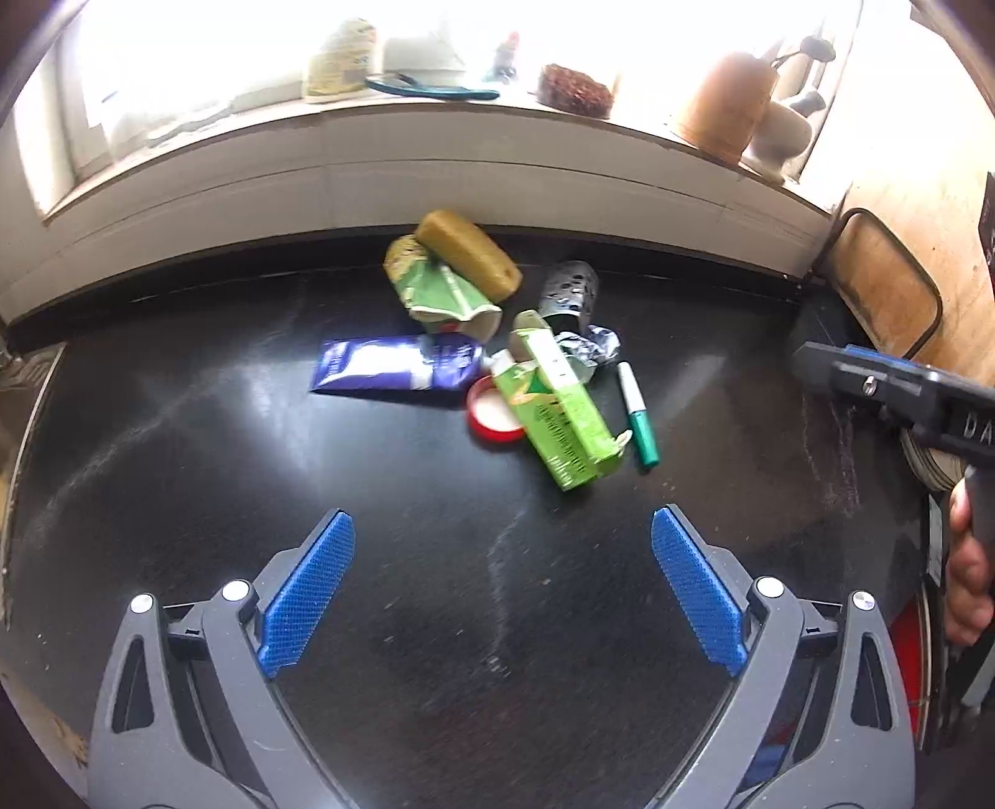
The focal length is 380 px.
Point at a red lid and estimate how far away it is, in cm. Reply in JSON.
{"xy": [492, 416], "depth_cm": 27.9}
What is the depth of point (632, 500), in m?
0.266
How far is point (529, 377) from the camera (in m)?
0.270
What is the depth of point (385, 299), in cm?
34.8
